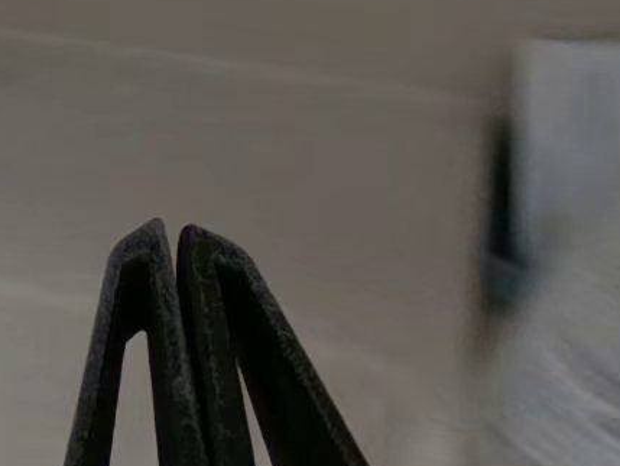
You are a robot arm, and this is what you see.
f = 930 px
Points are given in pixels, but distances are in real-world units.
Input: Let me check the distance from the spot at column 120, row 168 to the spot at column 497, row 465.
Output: 0.173 metres
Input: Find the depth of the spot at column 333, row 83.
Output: 0.376 metres
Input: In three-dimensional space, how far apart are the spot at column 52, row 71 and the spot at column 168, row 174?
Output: 0.069 metres
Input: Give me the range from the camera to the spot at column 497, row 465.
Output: 0.342 metres
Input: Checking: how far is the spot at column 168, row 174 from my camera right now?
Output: 0.351 metres
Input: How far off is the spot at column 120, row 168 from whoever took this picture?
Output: 0.350 metres
